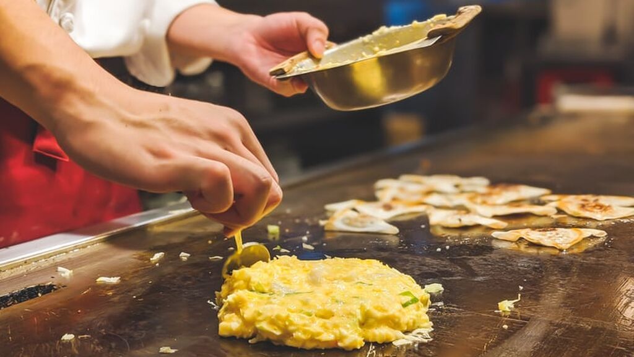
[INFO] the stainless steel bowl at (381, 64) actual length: 16 cm
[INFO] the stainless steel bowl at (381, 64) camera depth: 81 cm
